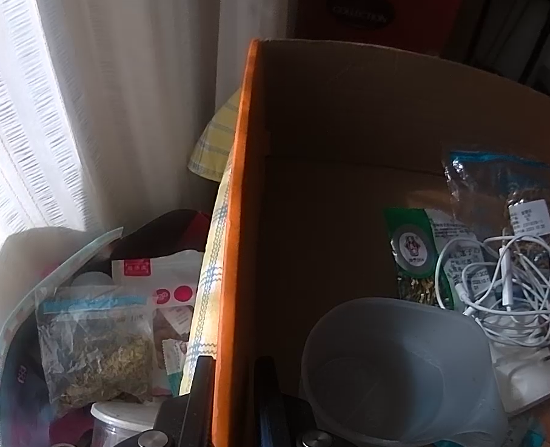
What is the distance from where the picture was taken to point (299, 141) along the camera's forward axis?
241 millimetres

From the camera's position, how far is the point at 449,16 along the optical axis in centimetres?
60.2

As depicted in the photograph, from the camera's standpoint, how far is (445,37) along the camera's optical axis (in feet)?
2.11

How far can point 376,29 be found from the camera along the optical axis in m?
0.65

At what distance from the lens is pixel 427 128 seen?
0.23m

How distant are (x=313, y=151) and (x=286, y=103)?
40 mm

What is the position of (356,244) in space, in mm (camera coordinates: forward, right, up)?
(219, 48, -11)

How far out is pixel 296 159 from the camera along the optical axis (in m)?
0.25

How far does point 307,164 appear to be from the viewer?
250 mm

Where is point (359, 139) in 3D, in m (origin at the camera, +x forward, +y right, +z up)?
(0.238, 0.056, 0.056)

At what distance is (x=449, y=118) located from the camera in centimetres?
23.2

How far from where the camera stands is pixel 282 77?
0.688ft

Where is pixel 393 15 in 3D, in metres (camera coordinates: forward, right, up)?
(0.618, 0.235, 0.408)

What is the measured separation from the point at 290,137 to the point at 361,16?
0.54m
